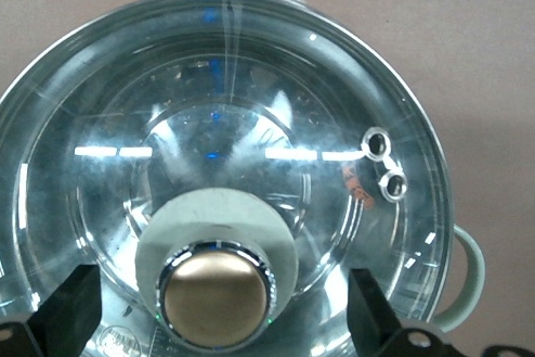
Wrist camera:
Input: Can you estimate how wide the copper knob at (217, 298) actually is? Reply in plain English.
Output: Around 0.037 m, I'd say.
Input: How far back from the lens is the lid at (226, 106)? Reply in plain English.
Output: About 0.204 m from the camera.
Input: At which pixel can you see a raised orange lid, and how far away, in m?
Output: I can't find the raised orange lid in this picture.
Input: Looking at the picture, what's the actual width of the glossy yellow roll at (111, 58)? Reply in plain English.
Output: I'd need a view that shows the glossy yellow roll, and this one doesn't.
